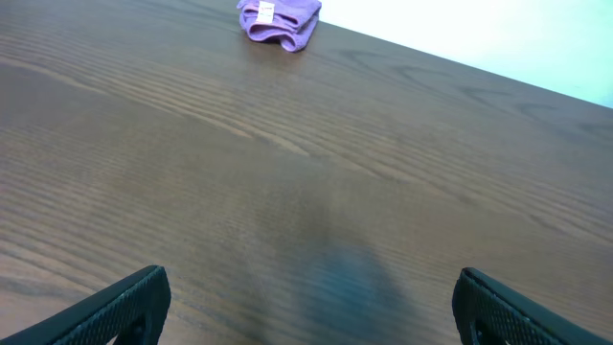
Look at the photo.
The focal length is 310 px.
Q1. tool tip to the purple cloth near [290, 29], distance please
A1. Approx. 410 mm.

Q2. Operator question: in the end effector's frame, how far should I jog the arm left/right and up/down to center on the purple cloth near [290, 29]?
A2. 25 mm left, 62 mm up.

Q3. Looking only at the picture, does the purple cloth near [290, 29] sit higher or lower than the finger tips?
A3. Higher.

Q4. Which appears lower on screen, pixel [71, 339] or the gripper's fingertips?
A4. Pixel [71, 339].

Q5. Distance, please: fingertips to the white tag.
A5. Approx. 420 mm.

